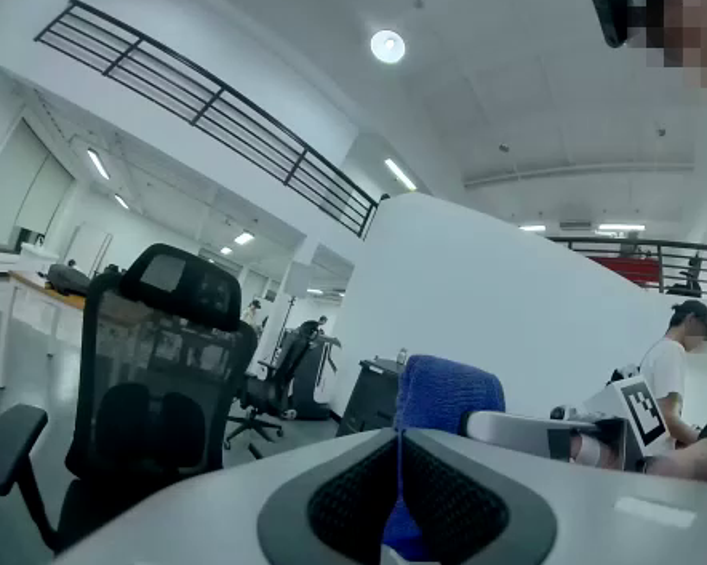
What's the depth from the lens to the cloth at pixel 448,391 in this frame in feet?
It's about 0.5 ft away.
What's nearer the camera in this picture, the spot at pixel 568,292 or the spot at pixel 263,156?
The spot at pixel 568,292, by the look of it.
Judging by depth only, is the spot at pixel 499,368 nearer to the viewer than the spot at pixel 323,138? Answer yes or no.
yes
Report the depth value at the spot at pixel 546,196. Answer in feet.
I'd say 15.2 ft.
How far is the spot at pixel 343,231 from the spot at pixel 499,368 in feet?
Looks like 10.3 ft.
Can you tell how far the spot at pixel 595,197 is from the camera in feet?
I'd say 12.5 ft.
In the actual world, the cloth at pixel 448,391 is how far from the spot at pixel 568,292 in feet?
It's about 7.6 ft.
